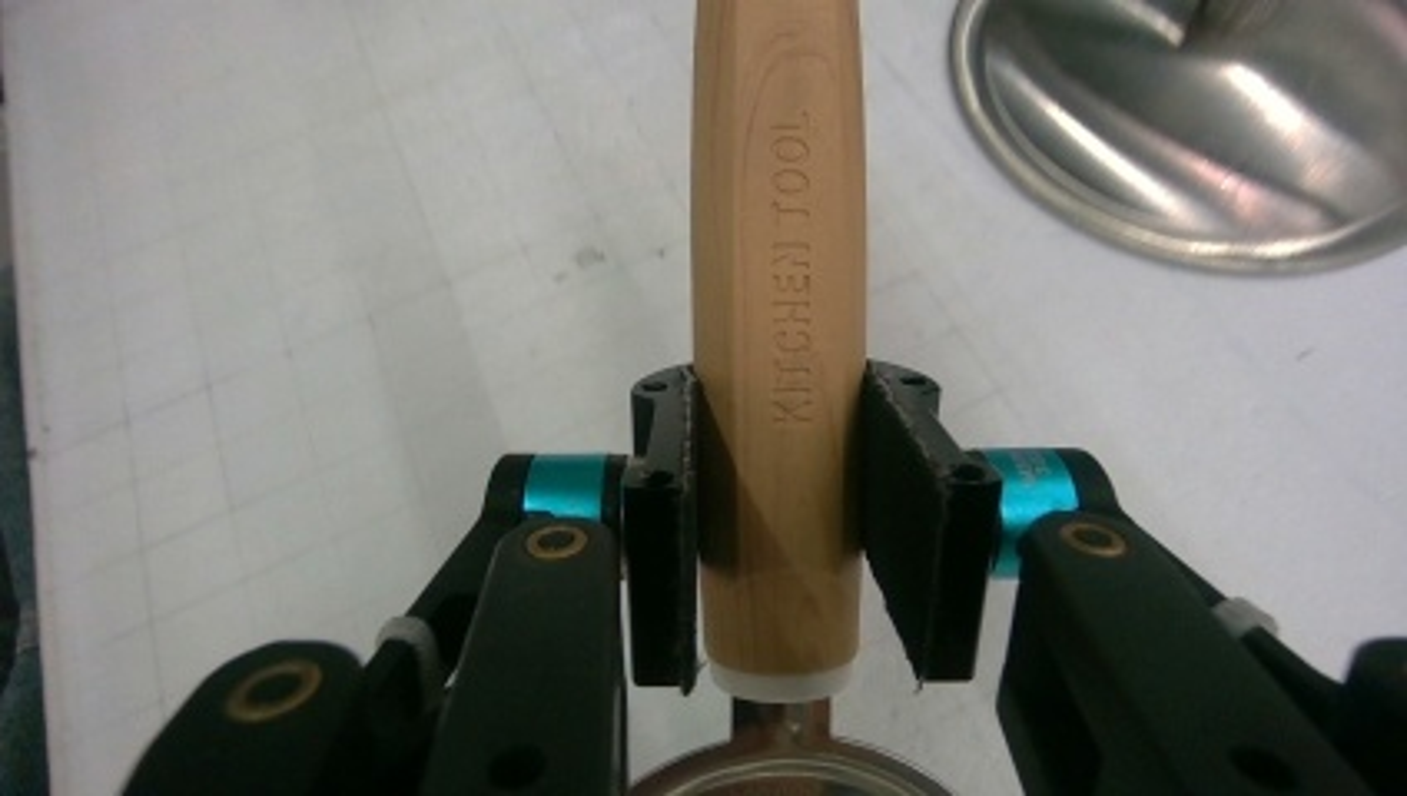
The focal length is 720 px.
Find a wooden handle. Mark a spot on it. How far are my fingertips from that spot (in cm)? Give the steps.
Where the fingertips would meet: at (759, 439), depth ~ 11.2 cm
Wooden handle: at (778, 111), depth ~ 8.9 cm
Forward = object depth - fingertip depth = 8.9 - 11.2 = -2.3 cm
Right of the fingertips ~ 0.0 cm
Down from the fingertips ~ -4.2 cm
Straight-line distance = sqrt(forward**2 + right**2 + down**2) = sqrt((-2.3)**2 + 0.0**2 + (-4.2)**2) = 4.8 cm
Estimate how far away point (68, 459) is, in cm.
19.5
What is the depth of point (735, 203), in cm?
9.0
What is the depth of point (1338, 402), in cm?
17.0
